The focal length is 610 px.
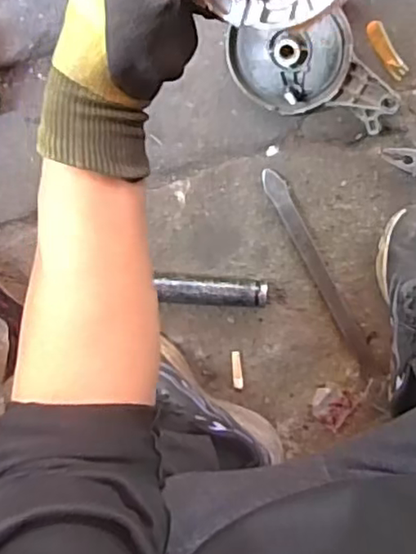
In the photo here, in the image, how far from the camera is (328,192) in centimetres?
64.9

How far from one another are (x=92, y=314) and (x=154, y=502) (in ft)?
0.37

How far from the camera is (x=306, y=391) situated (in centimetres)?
70.4

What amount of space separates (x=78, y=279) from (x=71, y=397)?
0.07 meters

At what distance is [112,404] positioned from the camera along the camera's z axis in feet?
1.23

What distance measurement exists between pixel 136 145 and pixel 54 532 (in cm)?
21.0

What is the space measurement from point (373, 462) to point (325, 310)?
9.21 inches

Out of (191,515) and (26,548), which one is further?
(191,515)

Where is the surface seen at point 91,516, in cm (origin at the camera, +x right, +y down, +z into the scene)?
(-5.6, 11.8, 32.7)

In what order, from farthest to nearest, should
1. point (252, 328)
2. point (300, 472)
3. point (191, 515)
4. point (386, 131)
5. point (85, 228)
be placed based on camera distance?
1. point (252, 328)
2. point (386, 131)
3. point (300, 472)
4. point (191, 515)
5. point (85, 228)

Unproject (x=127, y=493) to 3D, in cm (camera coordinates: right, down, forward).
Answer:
(-4.3, 11.7, 35.6)

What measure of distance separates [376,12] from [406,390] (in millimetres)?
389

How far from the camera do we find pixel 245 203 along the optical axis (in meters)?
0.66

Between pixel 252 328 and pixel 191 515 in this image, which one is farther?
pixel 252 328

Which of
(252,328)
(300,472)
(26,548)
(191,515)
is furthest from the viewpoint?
(252,328)

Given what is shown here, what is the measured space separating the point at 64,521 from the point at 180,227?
1.280 feet

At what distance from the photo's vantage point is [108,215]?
1.193ft

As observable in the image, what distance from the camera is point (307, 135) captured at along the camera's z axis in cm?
63.3

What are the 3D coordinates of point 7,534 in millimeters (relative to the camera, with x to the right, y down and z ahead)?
(-93, 121, 318)

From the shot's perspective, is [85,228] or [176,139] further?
[176,139]

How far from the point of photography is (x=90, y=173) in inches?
13.90

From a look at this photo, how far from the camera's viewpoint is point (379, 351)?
0.68 meters

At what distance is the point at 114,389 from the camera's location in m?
0.38
